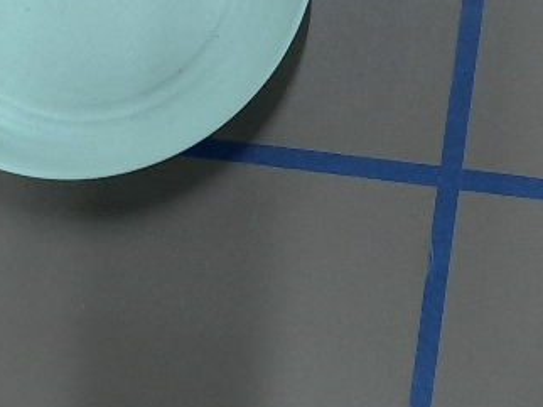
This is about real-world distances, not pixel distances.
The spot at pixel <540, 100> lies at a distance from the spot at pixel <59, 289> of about 24.9 cm.
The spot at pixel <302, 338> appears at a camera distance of 37.7 cm.
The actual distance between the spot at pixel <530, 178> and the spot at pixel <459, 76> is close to 5.8 cm.
